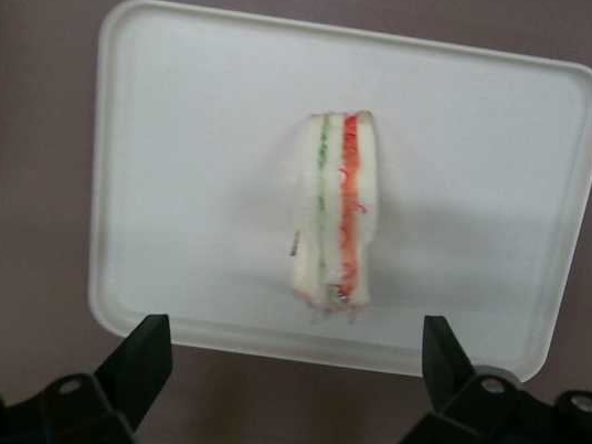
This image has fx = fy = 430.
width of the tray?
~271 mm.

how long is the tray
~385 mm.

